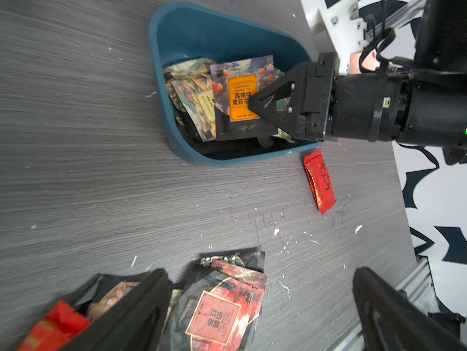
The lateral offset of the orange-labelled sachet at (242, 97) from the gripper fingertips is 1.7 centimetres left.
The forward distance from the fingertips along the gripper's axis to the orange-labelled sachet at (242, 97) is 18.2 centimetres.
